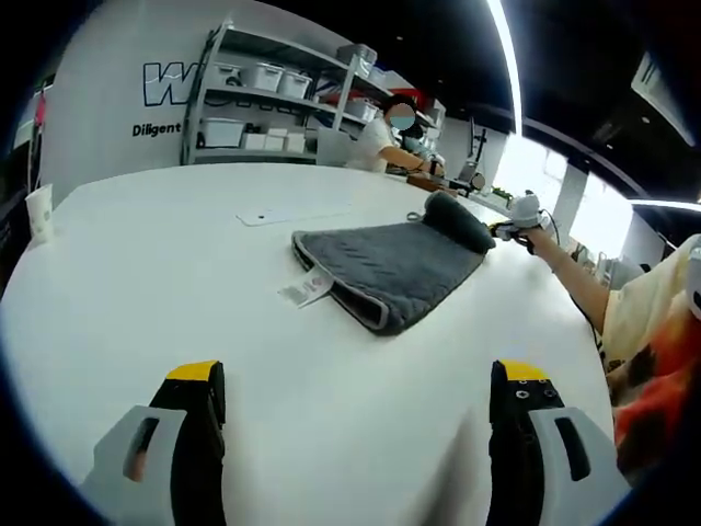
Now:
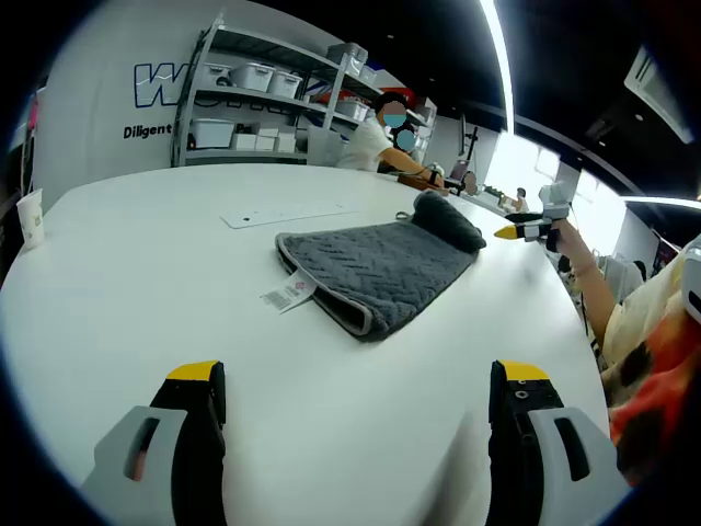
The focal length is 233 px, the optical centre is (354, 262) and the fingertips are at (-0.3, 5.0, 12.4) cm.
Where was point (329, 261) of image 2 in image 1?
[344, 258]
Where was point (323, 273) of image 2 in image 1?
[340, 270]
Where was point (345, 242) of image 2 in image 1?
[360, 241]
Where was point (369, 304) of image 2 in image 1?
[385, 299]
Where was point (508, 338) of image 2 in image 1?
[515, 337]
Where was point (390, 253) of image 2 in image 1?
[403, 252]
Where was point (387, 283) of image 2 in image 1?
[401, 280]
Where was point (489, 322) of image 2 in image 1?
[497, 320]
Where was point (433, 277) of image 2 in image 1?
[444, 276]
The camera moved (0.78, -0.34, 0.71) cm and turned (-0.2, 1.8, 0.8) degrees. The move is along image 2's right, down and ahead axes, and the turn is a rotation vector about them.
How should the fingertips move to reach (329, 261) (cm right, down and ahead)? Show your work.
Same point in image 1: (344, 258)
Lens distortion: small
With the camera's turn undone = (344, 258) rotated by (0.2, -1.8, -0.8) degrees = (337, 257)
Shift in x = 337 - 329 = 8 px, too small to triangulate
Depth by eye ≈ 24.9 cm
Right of the camera = (x - centre x) · depth / focal length = (329 - 354) · 24.9 / 233 = -2.7 cm
Down from the camera = (y - centre y) · depth / focal length = (261 - 262) · 24.9 / 233 = -0.1 cm
Offset = (right, down, depth) - fingertips = (-2.7, -0.1, 24.9) - (-0.3, 5.0, 12.4) = (-2.4, -5.1, 12.5) cm
Between the fingers? no
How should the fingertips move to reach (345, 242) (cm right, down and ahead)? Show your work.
Same point in image 1: (360, 241)
Lens distortion: small
With the camera's turn undone = (360, 241) rotated by (0.2, -1.8, -0.8) degrees = (352, 240)
Shift in x = 352 - 345 = 7 px, too small to triangulate
Depth by eye ≈ 30.3 cm
Right of the camera = (x - centre x) · depth / focal length = (345 - 354) · 30.3 / 233 = -1.2 cm
Down from the camera = (y - centre y) · depth / focal length = (242 - 262) · 30.3 / 233 = -2.6 cm
Offset = (right, down, depth) - fingertips = (-1.2, -2.6, 30.3) - (-0.3, 5.0, 12.4) = (-0.9, -7.6, 17.9) cm
Between the fingers? no
